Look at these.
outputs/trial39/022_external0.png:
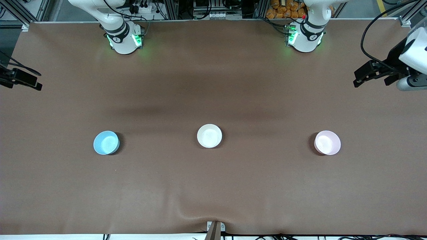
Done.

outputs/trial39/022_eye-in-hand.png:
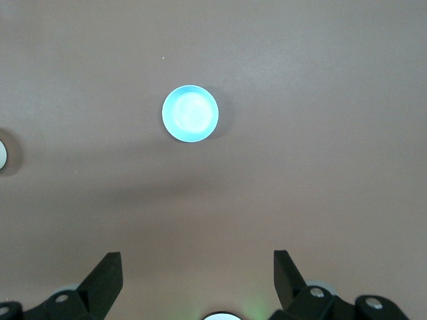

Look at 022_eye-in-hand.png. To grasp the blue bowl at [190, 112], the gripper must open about 12 cm.
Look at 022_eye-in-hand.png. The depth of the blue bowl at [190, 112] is 58 cm.
